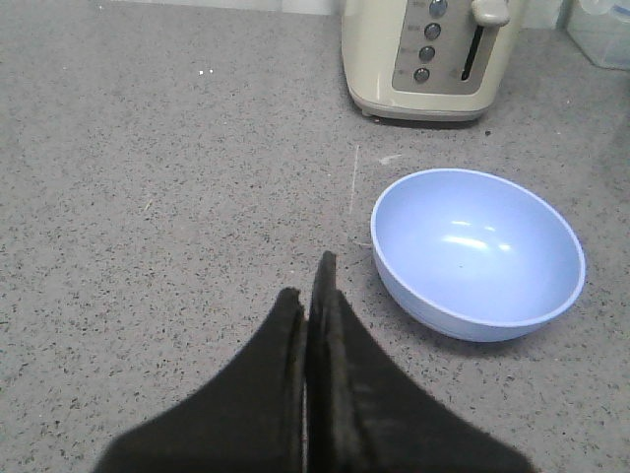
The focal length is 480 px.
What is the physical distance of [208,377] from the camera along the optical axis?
0.952 feet

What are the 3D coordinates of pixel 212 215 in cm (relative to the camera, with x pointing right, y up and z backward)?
(-8.3, -0.1, -38.7)

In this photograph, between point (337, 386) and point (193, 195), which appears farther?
point (193, 195)

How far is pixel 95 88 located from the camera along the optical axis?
0.512 metres

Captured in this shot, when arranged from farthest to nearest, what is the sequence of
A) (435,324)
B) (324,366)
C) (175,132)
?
1. (175,132)
2. (435,324)
3. (324,366)

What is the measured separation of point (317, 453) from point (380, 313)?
9.88 inches

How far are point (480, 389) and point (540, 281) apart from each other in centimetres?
8.3

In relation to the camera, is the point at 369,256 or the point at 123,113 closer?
the point at 369,256

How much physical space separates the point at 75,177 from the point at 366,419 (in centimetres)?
40.7

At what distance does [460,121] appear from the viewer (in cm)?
50.5

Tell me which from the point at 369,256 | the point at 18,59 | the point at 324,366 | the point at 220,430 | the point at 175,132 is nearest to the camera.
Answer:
the point at 220,430

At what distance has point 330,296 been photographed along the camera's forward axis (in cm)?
11.5

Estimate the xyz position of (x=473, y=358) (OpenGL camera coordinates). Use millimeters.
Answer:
(101, -92, -311)

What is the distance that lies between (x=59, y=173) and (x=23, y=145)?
0.191 ft

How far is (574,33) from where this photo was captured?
0.659m

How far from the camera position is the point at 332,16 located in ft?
2.220

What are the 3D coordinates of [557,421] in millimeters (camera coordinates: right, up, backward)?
(141, -121, -284)

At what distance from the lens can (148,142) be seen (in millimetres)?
450

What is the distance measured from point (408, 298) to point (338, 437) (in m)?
0.221

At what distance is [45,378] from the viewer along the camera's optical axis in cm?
28.5

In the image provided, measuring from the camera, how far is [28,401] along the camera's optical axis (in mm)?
275

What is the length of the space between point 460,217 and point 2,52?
53.6 cm

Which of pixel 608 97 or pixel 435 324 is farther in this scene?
pixel 608 97
